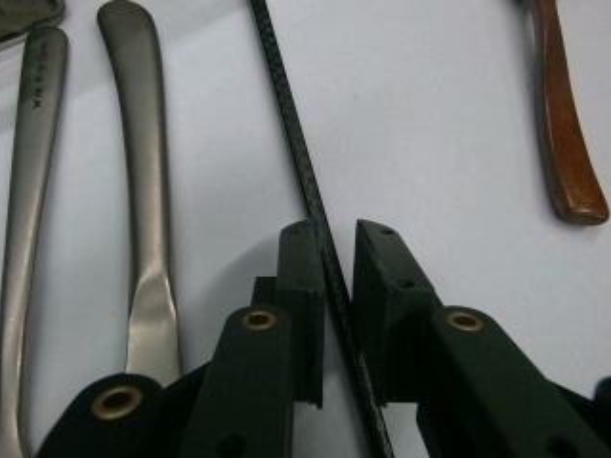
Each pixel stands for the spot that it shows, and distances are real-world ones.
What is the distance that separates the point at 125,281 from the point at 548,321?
11.7 centimetres

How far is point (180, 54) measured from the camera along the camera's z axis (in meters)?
0.144

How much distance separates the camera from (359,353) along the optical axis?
93 millimetres

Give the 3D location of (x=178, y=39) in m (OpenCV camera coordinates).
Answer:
(-0.046, -0.068, 0.148)

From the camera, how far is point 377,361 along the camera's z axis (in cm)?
7.8

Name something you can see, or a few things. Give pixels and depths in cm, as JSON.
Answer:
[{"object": "thin black chopstick", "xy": [300, 144], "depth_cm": 13.3}, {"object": "table", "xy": [447, 123], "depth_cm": 14.7}]

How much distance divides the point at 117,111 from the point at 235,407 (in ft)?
0.365

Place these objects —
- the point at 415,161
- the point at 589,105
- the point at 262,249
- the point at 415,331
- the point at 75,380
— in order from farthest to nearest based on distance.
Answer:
the point at 589,105 → the point at 415,161 → the point at 262,249 → the point at 75,380 → the point at 415,331

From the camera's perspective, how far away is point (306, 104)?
0.142 m

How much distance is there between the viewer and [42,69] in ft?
0.426

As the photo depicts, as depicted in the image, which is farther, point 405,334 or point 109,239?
point 109,239

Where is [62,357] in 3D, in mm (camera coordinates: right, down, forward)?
(-57, 30, 96)

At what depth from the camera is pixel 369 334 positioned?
0.083m

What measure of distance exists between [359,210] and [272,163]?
31 mm

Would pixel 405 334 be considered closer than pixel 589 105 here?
Yes

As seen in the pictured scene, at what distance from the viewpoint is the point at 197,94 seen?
137mm

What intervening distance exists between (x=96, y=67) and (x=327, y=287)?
10.8cm

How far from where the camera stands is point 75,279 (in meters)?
0.105
